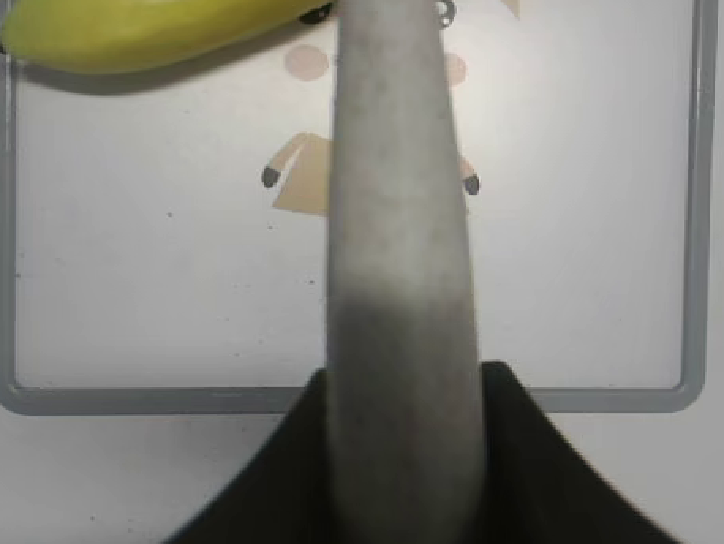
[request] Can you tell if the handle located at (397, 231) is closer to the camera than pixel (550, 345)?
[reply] Yes.
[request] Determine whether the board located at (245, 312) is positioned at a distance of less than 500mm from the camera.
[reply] Yes.
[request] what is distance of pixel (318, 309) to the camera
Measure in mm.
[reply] 247mm from the camera.
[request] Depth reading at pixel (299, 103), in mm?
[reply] Somewhere near 244mm.
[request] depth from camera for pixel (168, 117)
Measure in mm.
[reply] It's roughly 245mm from the lens.
